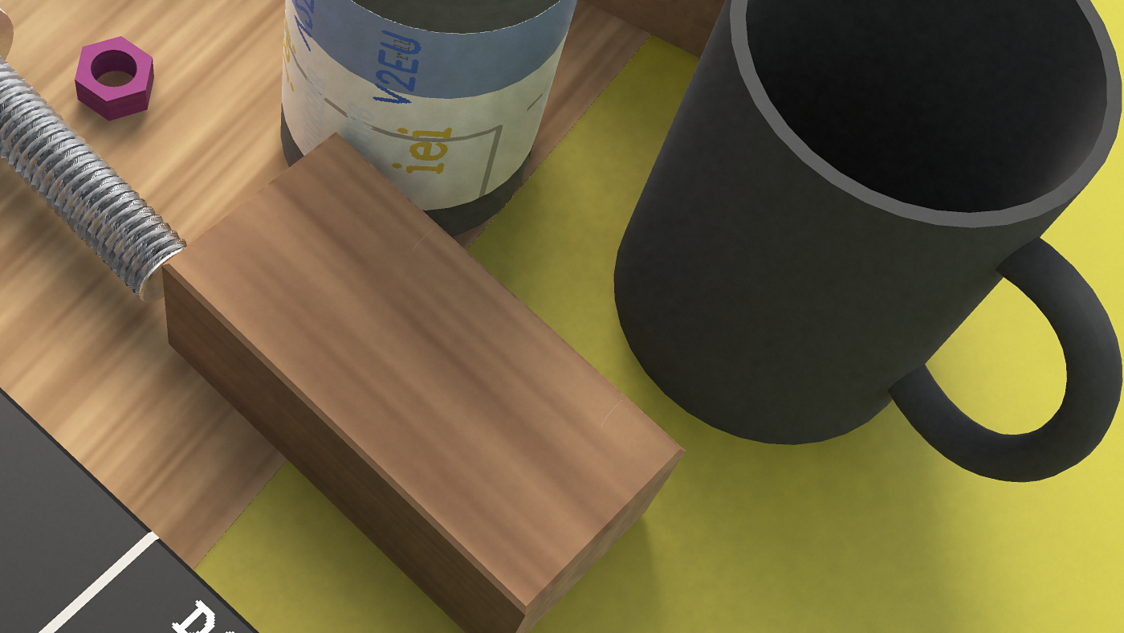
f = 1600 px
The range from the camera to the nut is 38 centimetres.
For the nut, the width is 2 centimetres.
